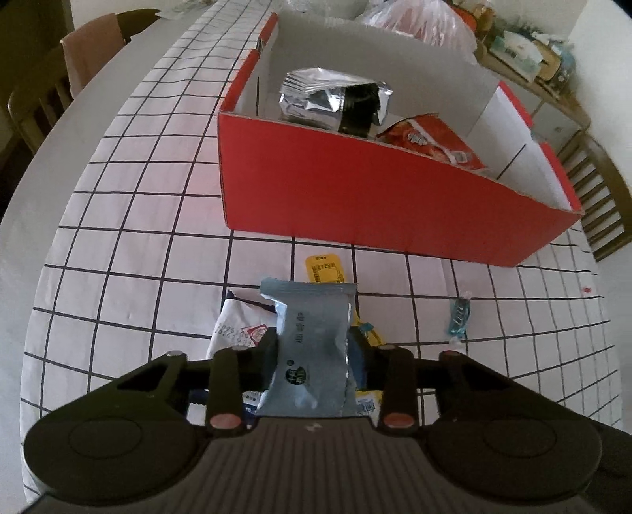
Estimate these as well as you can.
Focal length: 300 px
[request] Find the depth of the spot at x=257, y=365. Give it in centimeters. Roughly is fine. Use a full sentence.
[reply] In camera coordinates, the spot at x=257, y=365 has a depth of 10 cm.
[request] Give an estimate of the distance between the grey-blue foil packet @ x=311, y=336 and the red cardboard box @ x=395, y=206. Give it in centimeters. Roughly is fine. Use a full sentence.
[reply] Measured point to point, the grey-blue foil packet @ x=311, y=336 and the red cardboard box @ x=395, y=206 are 9 cm apart.
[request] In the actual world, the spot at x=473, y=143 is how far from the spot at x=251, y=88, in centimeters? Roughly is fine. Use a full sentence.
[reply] The actual distance between the spot at x=473, y=143 and the spot at x=251, y=88 is close to 30 cm.
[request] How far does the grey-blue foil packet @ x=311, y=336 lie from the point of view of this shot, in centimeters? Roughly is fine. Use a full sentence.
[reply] The z-distance from the camera to the grey-blue foil packet @ x=311, y=336 is 15 cm.
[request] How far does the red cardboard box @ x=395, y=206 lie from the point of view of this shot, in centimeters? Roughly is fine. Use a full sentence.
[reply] Looking through the camera, the red cardboard box @ x=395, y=206 is about 18 cm away.
